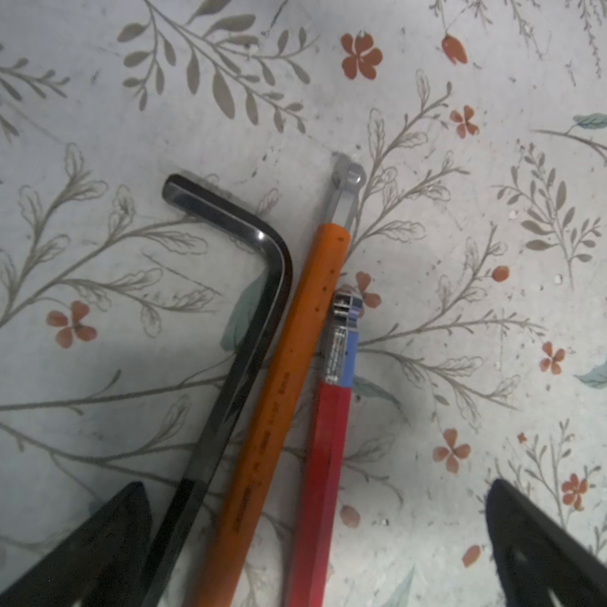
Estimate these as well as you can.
Question: Can you tell me whether the black hex key at (271, 295) is more than 5 in from the gripper's fingertips in a straight line? (Y/N)
Answer: N

Question: Say whether the orange hex key at (304, 339) is within 0.6 in of the line the gripper points along. (Y/N)
Answer: N

Question: which way does the orange hex key at (304, 339) move in the image to get to the red hex key at (326, 439), up or down?
Answer: down

Question: Would the gripper's fingertips pass the orange hex key at (304, 339) on a forward move of 2 in? (Y/N)
Answer: Y

